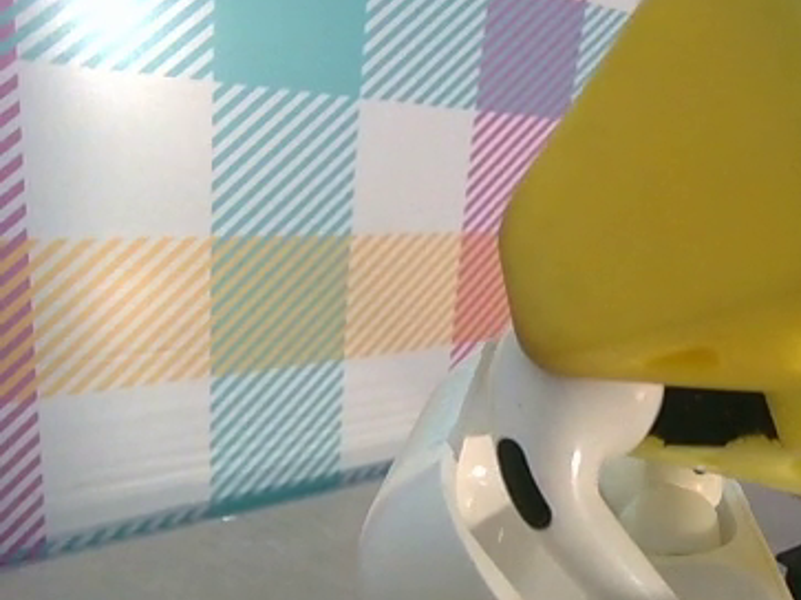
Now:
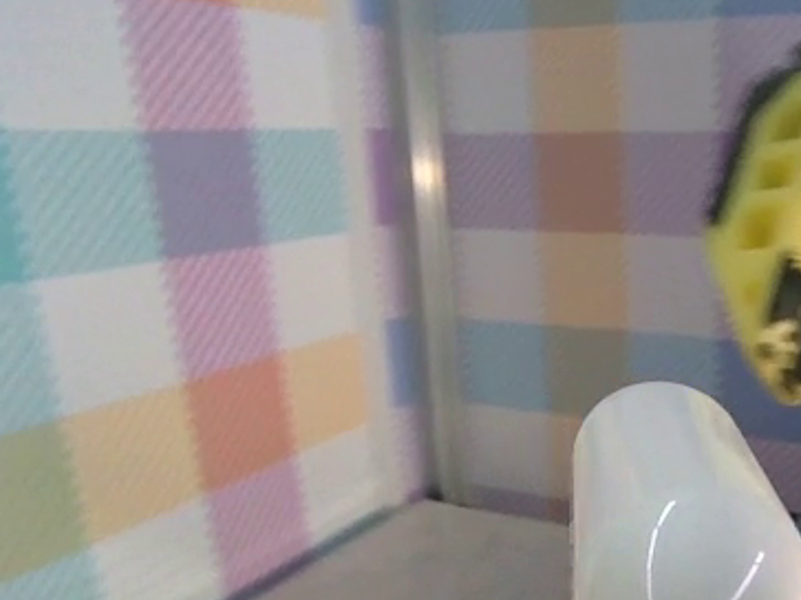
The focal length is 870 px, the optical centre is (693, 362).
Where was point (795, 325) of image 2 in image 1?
moved
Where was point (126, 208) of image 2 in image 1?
[457, 50]
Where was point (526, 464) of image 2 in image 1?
hidden
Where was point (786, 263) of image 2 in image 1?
moved
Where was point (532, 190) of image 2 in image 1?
out of view
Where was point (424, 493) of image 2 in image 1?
hidden
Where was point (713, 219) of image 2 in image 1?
moved
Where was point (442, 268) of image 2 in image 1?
hidden
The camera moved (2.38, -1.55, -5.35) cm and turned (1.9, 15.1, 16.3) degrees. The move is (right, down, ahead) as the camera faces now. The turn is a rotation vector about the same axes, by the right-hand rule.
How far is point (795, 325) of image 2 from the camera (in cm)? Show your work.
Same point in image 1: it moved, so can't triangulate
Depth by eye ≈ 14.9 cm
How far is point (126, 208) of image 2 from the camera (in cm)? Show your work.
Same point in image 1: (457, 50)
Lens distortion: small
Corrected for the turn = (457, 50) rotated by (-1.9, -15.1, -16.3) degrees = (104, 166)
Shift in y = 166 − 208 = -42 px
Pixels from centre = 166 − 362 = -196 px
Depth = (focal length × move down − pixels from centre × move ahead) / shift = (870 × (-1.55) − (-196) × (-5.35)) / (-42) = (-1348.5 − 1048.6) / (-42) = -2397.1 / (-42) = 57.1 cm
